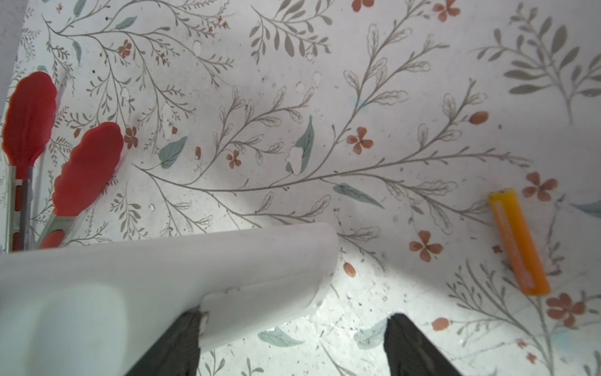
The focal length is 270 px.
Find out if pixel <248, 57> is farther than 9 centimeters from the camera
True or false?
true
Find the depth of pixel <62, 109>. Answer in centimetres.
about 26.4 centimeters
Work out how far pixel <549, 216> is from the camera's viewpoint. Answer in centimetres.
about 12.2 centimeters
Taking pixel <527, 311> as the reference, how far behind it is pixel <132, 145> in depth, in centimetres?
about 9.9 centimeters
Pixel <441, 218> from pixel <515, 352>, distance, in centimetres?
about 6.2 centimeters
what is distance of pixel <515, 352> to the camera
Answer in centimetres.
about 12.7 centimeters
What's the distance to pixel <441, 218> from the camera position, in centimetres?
about 13.8 centimeters
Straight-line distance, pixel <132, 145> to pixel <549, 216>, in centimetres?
about 27.8 centimeters
